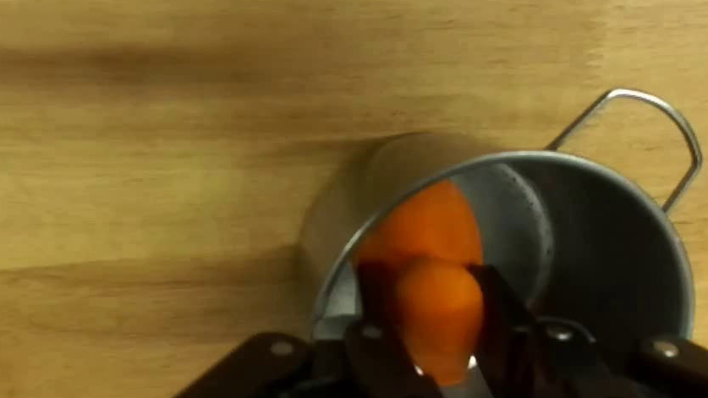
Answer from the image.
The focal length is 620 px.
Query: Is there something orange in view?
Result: Yes, there is something orange between the gripper's fingers.
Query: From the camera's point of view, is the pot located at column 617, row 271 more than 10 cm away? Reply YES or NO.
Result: YES
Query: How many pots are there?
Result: Just one pot.
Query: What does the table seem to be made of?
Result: The table seems to be made of wood.
